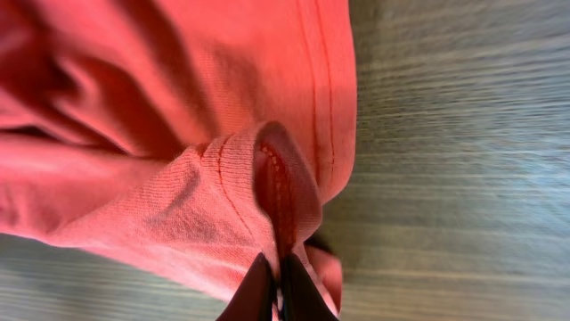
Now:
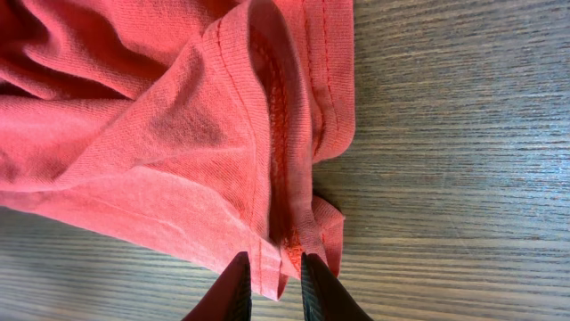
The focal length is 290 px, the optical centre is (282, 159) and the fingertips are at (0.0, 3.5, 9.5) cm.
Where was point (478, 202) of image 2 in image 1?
[466, 241]
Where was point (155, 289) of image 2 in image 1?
[163, 311]
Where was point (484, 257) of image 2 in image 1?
[472, 289]
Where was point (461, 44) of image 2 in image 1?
[445, 108]
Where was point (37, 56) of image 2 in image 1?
[69, 106]
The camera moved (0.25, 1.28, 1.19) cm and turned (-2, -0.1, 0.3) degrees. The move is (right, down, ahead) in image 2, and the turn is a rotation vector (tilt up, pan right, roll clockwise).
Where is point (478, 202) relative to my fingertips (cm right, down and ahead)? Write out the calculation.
In image 1: (466, 241)
Lens distortion: small
Without the rotation = (466, 241) rotated by (2, 0.1, -0.3) degrees = (465, 229)
Parallax in y = 229 - 202 = 27 px
Pixels from centre = 229 - 159 = 70 px
Depth = (focal length × move down - pixels from centre × move ahead) / parallax = (290 × 1.28 - 70 × 1.19) / 27 = (371.2 - 83.3) / 27 = 287.9 / 27 = 10.7 cm
Right of the camera = (x - centre x) × depth / focal length = (478 - 282) × 10.7 / 290 = 7.2 cm
Down from the camera = (y - centre y) × depth / focal length = (202 - 159) × 10.7 / 290 = 1.6 cm
Offset = (right, down, depth) - fingertips = (7.2, 1.6, 10.7) - (0.0, 3.5, 9.5) = (7.2, -1.9, 1.2) cm
Between the fingers? no
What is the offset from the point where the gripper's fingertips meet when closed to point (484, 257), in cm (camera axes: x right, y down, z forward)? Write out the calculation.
In image 1: (472, 289)
Lens distortion: small
Without the rotation = (472, 289) rotated by (2, 0.1, -0.3) degrees = (471, 276)
Parallax in y = 276 - 257 = 19 px
Pixels from centre = 276 - 159 = 117 px
Depth = (focal length × move down - pixels from centre × move ahead) / parallax = (290 × 1.28 - 117 × 1.19) / 19 = (371.2 - 139.23) / 19 = 231.97 / 19 = 12.2 cm
Right of the camera = (x - centre x) × depth / focal length = (484 - 282) × 12.2 / 290 = 8.5 cm
Down from the camera = (y - centre y) × depth / focal length = (257 - 159) × 12.2 / 290 = 4.1 cm
Offset = (right, down, depth) - fingertips = (8.5, 4.1, 12.2) - (0.0, 3.5, 9.5) = (8.5, 0.6, 2.7) cm
Between the fingers? no
